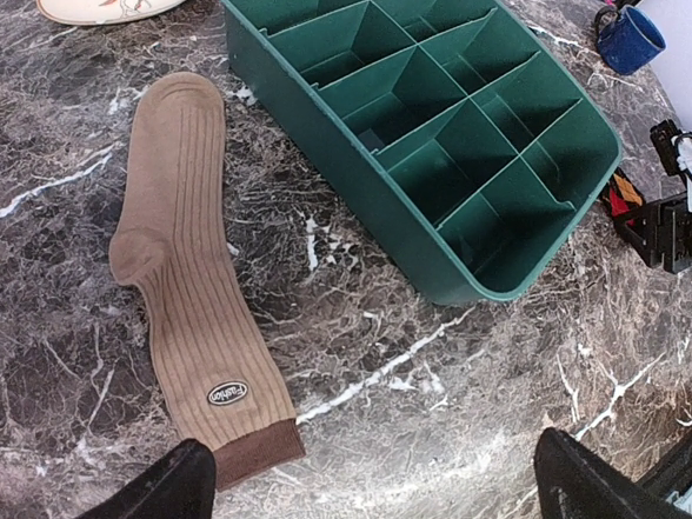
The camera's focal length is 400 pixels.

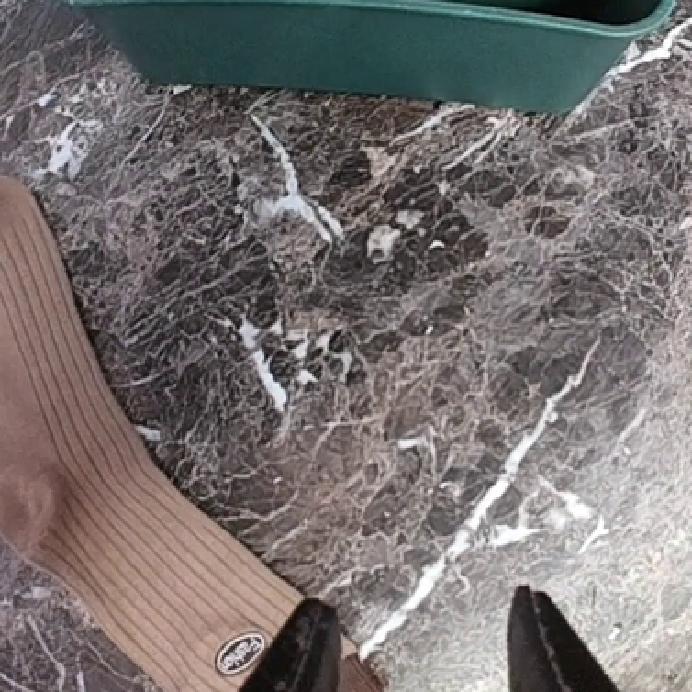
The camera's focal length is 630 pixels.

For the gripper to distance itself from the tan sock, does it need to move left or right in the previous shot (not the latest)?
right
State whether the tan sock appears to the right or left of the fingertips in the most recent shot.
left
